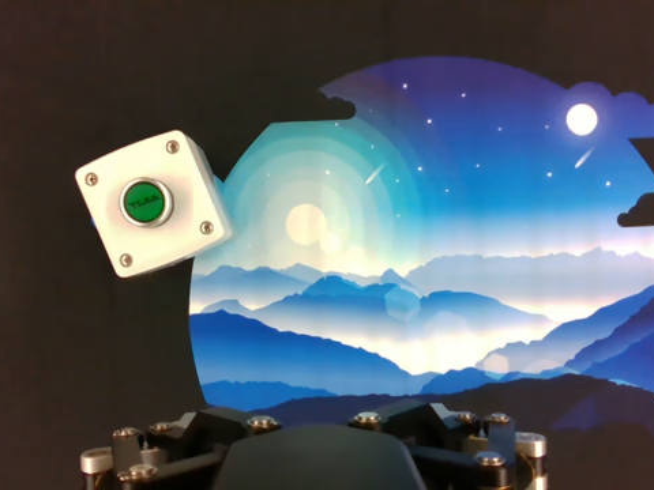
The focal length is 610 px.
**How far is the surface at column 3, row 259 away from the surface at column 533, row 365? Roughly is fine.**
389 mm

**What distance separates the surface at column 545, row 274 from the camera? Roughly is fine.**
Its depth is about 449 mm.

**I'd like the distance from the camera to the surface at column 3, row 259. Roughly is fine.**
Around 438 mm.

